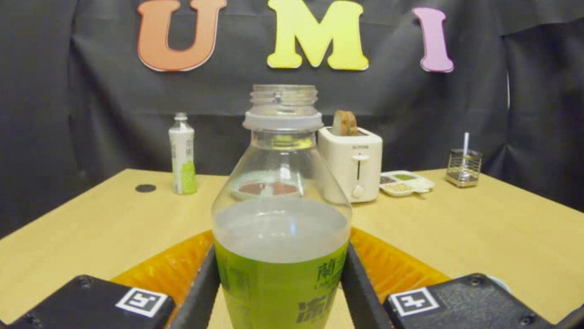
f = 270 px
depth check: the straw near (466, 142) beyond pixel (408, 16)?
no
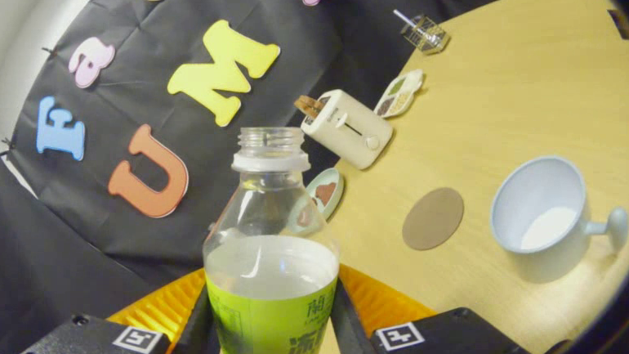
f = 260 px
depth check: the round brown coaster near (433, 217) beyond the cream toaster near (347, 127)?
no
